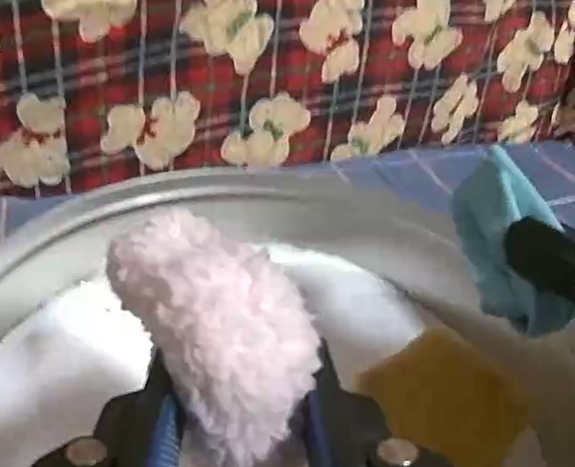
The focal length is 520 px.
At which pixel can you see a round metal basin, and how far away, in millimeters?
(53, 237), 230 millimeters

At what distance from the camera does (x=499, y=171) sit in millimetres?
187

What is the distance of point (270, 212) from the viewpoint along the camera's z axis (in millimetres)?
293

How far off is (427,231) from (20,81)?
0.27 m

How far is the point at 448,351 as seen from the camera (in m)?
0.20

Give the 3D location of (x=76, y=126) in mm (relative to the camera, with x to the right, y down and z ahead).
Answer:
(-148, -76, 341)

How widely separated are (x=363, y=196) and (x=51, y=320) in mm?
177

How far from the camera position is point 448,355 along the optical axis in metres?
0.20

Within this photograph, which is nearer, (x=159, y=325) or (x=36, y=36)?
(x=159, y=325)

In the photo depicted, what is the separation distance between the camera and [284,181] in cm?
28.4

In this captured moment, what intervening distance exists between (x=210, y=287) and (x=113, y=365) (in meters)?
0.15

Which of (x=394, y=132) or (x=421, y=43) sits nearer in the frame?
(x=421, y=43)

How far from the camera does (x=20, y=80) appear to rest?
0.971 feet

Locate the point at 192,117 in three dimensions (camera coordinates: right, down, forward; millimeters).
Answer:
(-72, -88, 385)

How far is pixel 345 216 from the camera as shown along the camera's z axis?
0.29m

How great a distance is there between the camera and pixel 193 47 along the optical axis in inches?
13.75

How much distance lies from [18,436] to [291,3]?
0.34m

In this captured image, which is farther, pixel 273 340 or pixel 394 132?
pixel 394 132
